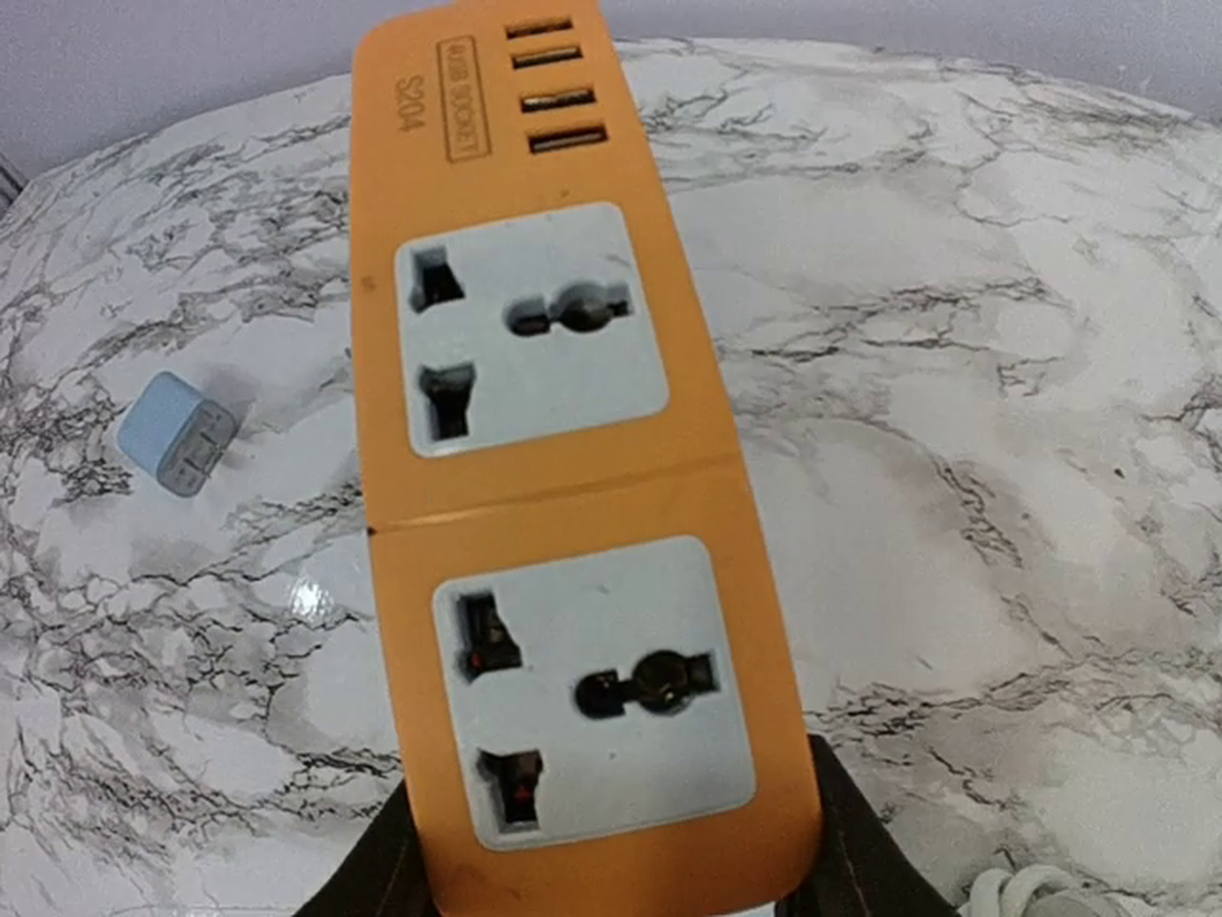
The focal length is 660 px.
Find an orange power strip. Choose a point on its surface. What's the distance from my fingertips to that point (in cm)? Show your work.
Where the fingertips would meet: pixel (602, 787), depth ≈ 9.4 cm
Orange power strip: pixel (596, 692), depth ≈ 7.5 cm
Ahead = object depth − fingertip depth = 7.5 − 9.4 = -1.9 cm
Right of the fingertips ≈ -0.1 cm
Down from the fingertips ≈ -2.3 cm
Straight-line distance = √(ahead² + right² + down²) = √((-1.9)² + (-0.1)² + (-2.3)²) = 3.0 cm
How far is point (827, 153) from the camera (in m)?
0.26
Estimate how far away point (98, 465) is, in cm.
27.0
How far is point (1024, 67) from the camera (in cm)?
28.3
